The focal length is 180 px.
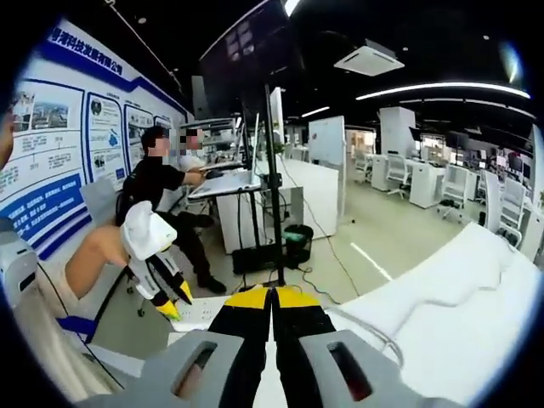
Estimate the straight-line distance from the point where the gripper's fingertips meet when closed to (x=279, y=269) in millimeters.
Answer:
893

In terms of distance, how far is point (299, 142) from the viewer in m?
4.516

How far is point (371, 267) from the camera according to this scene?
1360 mm

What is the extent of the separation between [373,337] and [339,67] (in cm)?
353.7

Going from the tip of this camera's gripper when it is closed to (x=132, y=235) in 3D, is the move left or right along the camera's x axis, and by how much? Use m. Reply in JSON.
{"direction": "left", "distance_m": 0.203}

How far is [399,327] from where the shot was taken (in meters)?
0.198

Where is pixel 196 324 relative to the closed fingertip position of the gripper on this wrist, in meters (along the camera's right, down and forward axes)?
(-0.140, 0.148, 0.114)

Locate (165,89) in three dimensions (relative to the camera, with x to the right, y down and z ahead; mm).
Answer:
(-2254, -2499, 2703)

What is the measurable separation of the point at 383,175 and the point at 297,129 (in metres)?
2.527

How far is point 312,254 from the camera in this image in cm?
166.6

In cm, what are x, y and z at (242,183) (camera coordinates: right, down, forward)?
(-11.0, -9.2, 68.1)

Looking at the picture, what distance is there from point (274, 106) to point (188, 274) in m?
2.789

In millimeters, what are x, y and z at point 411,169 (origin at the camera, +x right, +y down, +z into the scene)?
(2685, -715, 2595)

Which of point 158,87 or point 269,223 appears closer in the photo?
point 269,223

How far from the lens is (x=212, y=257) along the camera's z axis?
173.9 centimetres

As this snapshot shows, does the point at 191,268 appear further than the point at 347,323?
Yes

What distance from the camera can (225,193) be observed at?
0.620 metres

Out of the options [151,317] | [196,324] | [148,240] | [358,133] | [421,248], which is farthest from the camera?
[358,133]

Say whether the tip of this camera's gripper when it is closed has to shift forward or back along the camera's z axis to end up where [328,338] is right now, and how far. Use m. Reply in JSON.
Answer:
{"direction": "back", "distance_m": 0.077}

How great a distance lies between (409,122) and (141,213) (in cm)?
619.6

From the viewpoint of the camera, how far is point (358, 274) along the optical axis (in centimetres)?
130.1

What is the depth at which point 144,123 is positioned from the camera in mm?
2106

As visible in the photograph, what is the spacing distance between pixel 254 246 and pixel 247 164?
0.939 meters

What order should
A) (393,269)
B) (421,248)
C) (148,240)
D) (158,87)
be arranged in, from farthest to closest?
(158,87), (421,248), (393,269), (148,240)

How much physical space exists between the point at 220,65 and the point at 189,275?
1613 millimetres

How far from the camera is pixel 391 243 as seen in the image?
1642 mm

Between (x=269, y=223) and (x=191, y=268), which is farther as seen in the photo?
(x=269, y=223)
